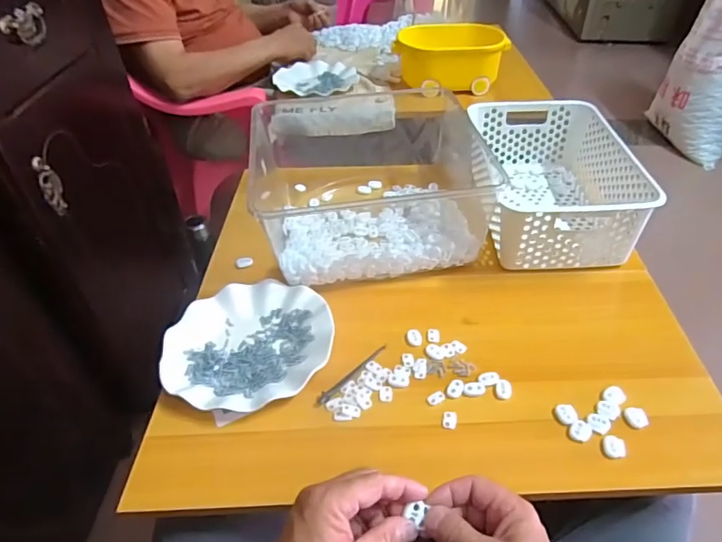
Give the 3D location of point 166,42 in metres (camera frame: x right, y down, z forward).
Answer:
(-0.403, -0.477, 1.116)

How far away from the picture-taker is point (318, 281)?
25.89 inches

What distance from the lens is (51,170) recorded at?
0.775m

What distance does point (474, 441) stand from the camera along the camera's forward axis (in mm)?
504

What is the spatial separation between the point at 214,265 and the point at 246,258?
47 mm

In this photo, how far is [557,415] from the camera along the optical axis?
0.509 m

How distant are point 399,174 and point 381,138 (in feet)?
1.131

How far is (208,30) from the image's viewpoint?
1.189 metres

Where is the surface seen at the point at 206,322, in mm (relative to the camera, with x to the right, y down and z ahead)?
(-181, 61, 628)

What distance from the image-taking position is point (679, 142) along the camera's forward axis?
1811mm

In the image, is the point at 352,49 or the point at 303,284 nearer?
the point at 303,284

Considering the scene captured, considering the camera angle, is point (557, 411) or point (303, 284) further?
point (303, 284)

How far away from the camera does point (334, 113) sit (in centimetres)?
106.8

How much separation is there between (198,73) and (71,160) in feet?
1.388

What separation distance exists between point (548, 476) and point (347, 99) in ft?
2.791

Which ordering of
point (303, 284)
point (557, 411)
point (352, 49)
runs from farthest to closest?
point (352, 49), point (303, 284), point (557, 411)

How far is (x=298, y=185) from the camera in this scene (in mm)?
841

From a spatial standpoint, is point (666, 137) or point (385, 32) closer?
point (385, 32)

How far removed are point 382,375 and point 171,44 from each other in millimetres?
913

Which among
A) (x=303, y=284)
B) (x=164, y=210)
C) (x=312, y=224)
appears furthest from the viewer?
(x=164, y=210)

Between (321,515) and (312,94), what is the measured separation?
36.02 inches

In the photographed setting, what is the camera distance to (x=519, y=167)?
87.4 cm

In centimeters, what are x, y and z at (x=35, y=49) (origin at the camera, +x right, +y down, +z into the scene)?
(-44.2, -30.1, 74.5)
